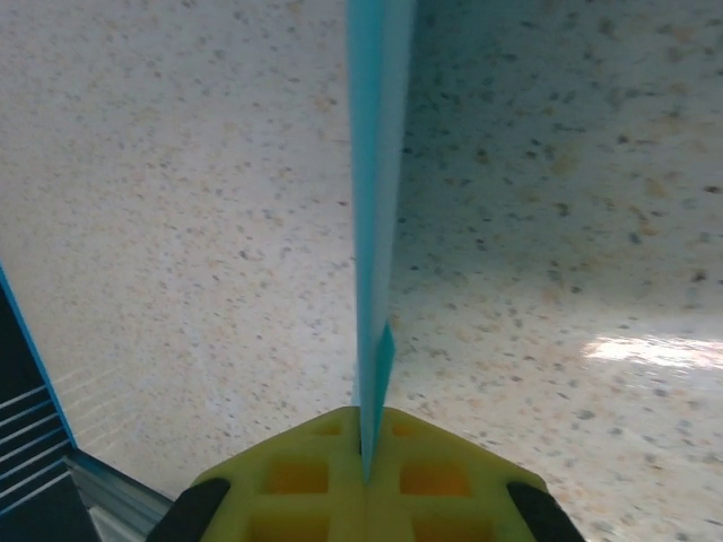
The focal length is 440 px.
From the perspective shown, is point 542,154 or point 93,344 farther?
point 93,344

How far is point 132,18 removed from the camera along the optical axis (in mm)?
187

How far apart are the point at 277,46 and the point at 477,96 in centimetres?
7.3

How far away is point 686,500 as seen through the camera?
0.377 feet

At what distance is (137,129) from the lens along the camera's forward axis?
0.694 feet

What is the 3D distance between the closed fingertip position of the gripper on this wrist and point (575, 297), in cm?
6.5

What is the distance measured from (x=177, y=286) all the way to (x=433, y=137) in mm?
170

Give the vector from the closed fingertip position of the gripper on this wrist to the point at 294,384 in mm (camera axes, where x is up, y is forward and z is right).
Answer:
(-18, 108, -32)

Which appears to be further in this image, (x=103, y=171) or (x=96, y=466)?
(x=96, y=466)

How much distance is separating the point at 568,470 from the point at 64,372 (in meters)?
0.448

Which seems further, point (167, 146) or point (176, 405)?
point (176, 405)

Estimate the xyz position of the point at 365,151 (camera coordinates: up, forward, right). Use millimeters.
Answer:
(36, 134, 1)

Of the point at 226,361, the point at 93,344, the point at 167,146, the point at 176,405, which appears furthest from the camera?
the point at 93,344

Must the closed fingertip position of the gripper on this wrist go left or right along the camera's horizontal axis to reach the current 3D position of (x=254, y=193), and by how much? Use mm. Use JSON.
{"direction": "left", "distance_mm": 44}

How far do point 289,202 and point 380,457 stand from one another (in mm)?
115

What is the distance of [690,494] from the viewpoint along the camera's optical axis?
114 millimetres

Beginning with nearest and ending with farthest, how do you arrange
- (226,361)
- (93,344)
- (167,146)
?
(167,146), (226,361), (93,344)

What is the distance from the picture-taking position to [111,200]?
0.250 meters

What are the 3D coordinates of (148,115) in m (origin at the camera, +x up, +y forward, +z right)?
(0.072, 0.203, -0.099)

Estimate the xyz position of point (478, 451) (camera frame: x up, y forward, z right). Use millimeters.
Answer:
(-29, 71, 19)

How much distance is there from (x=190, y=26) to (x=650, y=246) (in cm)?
17.3

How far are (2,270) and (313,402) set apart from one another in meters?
0.421

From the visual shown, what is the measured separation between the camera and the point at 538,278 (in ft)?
0.392

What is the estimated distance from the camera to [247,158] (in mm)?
172

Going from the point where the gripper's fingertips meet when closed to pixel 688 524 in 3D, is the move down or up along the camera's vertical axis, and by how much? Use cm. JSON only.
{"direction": "down", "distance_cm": 3.4}

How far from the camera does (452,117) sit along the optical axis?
0.119 m

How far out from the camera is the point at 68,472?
1.731 ft
